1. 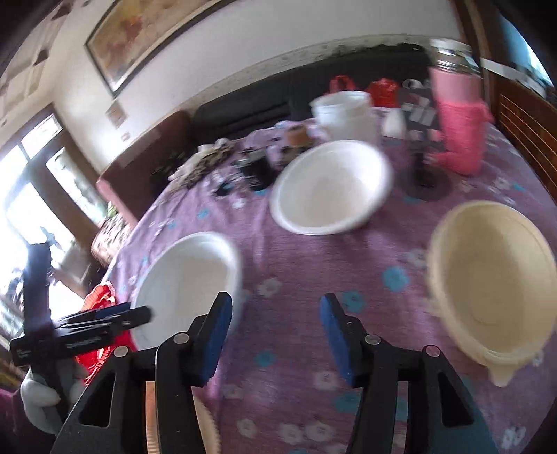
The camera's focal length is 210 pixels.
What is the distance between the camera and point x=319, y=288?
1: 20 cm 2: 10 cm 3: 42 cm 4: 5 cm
1

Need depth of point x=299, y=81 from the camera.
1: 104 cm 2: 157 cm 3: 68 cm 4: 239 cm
1

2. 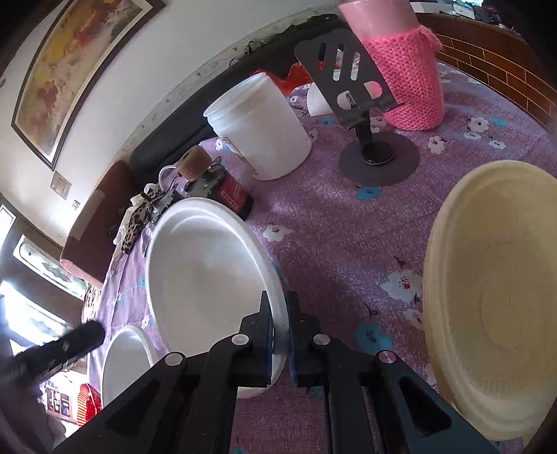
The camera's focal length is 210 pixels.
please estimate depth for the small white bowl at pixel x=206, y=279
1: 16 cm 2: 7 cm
1

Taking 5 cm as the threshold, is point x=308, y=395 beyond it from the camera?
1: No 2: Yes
2

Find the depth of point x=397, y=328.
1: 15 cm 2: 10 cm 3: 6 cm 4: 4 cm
2

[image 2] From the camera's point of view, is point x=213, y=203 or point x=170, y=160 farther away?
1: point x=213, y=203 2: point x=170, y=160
2

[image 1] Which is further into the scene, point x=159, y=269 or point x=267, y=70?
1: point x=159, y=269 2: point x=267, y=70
2

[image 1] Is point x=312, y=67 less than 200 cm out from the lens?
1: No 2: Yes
2

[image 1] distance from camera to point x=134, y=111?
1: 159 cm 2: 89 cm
1

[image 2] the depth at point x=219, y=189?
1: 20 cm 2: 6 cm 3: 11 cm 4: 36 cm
1

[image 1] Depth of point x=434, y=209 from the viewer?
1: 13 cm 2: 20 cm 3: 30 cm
2

